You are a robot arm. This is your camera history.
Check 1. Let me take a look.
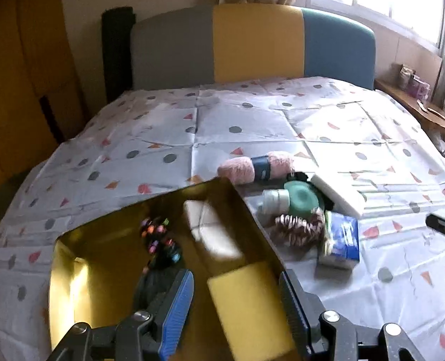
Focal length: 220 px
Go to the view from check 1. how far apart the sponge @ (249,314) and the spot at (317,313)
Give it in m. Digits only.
0.133
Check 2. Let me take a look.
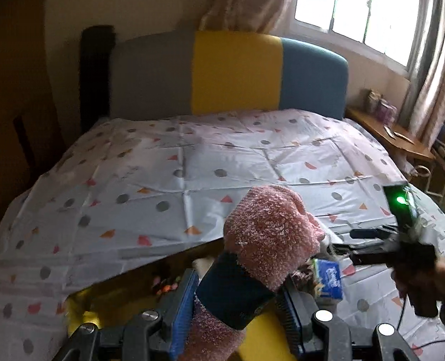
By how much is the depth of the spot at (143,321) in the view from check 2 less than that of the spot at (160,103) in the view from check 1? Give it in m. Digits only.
0.586
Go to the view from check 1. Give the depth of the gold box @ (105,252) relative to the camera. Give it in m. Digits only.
0.281
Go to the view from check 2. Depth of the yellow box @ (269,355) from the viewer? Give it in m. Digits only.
0.195
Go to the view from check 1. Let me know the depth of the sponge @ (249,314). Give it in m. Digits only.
0.179
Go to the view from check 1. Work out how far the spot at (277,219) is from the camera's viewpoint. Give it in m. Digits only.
0.278
